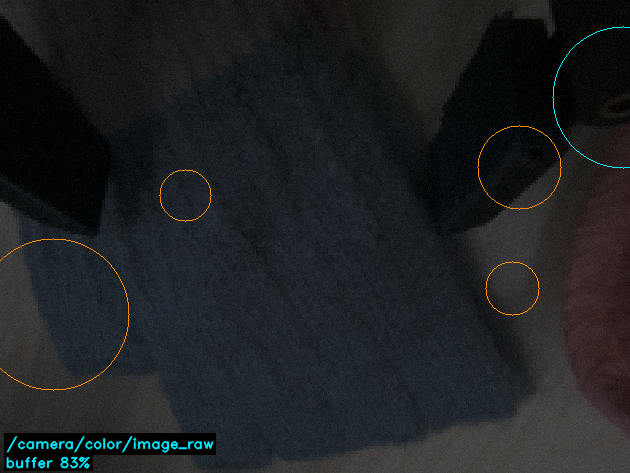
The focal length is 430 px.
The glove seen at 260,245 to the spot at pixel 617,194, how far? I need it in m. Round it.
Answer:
Best guess: 0.08 metres.
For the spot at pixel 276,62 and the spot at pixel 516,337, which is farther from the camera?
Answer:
The spot at pixel 516,337 is further away.
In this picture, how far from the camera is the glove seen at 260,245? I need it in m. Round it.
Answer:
Roughly 0.09 metres.
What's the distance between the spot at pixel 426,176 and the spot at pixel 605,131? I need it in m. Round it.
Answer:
Roughly 0.04 metres in a straight line.
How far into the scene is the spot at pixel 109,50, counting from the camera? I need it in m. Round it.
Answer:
I'd estimate 0.09 metres.
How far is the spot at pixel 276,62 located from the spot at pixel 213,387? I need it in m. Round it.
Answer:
I get 0.08 metres.
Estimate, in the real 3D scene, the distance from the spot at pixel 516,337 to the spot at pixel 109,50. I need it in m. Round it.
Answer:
Looks like 0.12 metres.
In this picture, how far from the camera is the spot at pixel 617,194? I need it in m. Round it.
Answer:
Roughly 0.09 metres from the viewpoint.
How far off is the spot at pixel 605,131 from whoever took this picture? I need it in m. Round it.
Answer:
It's 0.10 metres away.
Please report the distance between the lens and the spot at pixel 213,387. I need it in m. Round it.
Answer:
It's 0.11 metres away.
